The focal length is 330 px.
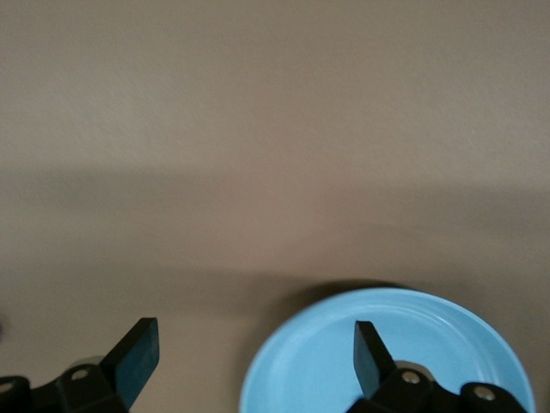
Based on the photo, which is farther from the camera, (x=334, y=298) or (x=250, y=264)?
(x=250, y=264)

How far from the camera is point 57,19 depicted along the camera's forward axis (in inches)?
8.98

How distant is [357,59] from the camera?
0.719 ft

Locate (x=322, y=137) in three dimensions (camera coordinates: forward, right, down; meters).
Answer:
(0.228, 0.031, -0.050)

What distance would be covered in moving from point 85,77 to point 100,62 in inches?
0.62

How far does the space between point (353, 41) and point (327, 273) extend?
0.520 feet

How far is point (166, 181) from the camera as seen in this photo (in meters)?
0.240

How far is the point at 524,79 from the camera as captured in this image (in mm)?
214

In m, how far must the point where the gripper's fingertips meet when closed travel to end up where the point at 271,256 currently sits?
0.084

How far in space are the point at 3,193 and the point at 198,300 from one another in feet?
0.552

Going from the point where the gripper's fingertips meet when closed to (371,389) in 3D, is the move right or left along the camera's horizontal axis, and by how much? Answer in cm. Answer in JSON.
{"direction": "right", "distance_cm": 4.4}

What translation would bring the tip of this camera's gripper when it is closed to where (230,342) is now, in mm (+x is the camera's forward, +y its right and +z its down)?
(91, -26, 40)

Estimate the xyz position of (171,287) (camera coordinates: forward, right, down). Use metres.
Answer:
(0.251, -0.080, 0.059)

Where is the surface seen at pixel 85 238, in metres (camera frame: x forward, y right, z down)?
(0.250, -0.145, 0.022)

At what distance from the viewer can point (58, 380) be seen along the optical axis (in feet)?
0.333

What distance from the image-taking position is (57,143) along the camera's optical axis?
0.241 meters

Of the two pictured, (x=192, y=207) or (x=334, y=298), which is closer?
(x=334, y=298)

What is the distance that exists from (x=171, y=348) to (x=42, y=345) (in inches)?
4.21

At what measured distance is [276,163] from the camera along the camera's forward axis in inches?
9.16

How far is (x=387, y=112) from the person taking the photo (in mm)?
223

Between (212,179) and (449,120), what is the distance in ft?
0.544

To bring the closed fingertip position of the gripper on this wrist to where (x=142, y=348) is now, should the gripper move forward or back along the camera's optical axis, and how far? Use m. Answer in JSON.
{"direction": "back", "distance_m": 0.031}

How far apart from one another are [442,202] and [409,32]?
11.5cm

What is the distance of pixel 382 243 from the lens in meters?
0.236
